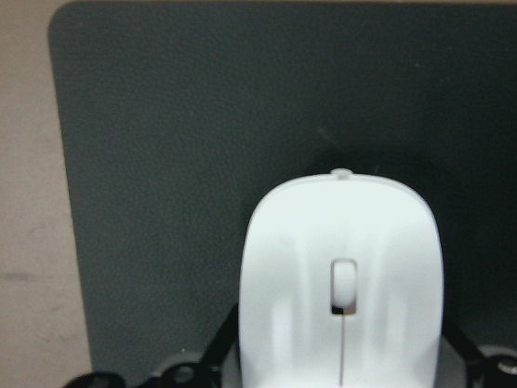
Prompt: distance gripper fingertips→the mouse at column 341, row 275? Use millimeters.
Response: 51 millimeters.

